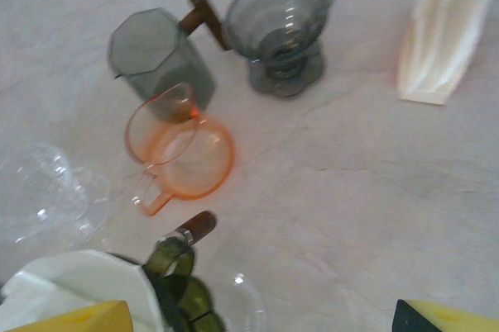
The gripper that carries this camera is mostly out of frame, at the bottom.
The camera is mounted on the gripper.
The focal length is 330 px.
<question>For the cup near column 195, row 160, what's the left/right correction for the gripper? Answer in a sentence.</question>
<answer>I need to move sideways to line up with the cup near column 195, row 160, and the move is 7.7 cm to the left.</answer>
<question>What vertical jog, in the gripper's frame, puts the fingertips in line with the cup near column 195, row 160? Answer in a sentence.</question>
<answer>The up/down move of the end effector in its own frame that lines it up with the cup near column 195, row 160 is 6.4 cm down.</answer>
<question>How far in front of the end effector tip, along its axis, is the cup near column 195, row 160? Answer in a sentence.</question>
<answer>Measured along the approach axis, the fingertips are short of the cup near column 195, row 160 by 30.0 cm.</answer>
